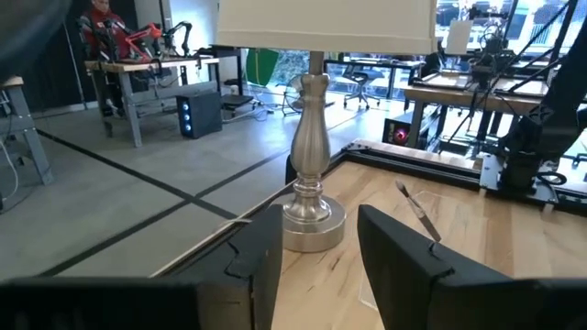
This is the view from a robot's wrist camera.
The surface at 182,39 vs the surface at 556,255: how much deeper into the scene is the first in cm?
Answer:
340.3cm
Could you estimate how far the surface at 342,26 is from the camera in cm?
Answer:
26.5cm
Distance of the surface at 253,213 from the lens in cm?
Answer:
49.6cm
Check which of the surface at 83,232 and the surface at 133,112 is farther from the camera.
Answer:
the surface at 133,112
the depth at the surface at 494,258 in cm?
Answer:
43.0cm
